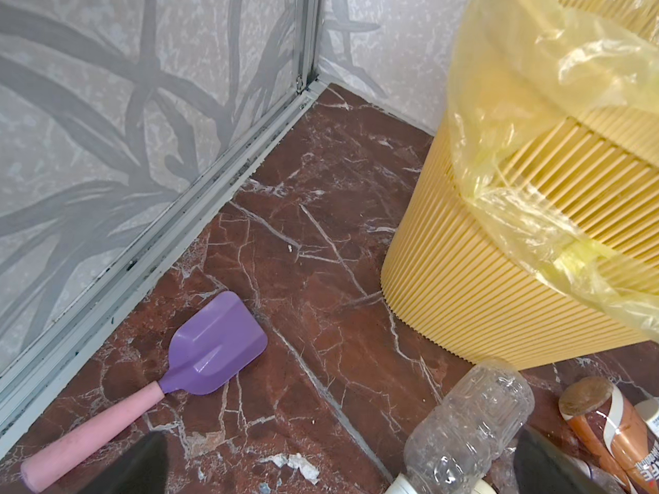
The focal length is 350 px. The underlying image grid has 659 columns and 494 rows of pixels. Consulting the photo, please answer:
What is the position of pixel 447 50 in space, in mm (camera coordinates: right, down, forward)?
(168, -259, 493)

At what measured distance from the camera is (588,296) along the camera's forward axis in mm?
190

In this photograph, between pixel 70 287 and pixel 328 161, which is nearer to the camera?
pixel 70 287

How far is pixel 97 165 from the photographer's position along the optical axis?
352 mm

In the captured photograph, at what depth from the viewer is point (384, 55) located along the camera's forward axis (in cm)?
54.2

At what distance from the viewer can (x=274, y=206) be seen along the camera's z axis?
445 mm

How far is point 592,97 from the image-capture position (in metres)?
0.134

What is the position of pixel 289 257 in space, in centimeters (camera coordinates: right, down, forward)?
(-4.7, 1.2, 41.5)

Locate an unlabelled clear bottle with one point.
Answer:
(469, 429)

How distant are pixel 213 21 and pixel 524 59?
0.368 m

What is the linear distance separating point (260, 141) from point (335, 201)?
0.136 m

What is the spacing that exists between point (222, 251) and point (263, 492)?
0.230 metres

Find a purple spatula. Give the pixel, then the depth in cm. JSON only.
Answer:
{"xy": [215, 348], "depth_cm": 33.4}

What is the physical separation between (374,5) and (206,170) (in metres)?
0.326

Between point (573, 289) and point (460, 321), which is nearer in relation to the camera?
point (573, 289)

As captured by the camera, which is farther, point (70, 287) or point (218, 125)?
point (218, 125)

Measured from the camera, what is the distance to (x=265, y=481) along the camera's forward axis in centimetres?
30.7

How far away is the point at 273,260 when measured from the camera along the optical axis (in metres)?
0.409

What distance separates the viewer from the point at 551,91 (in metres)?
0.141
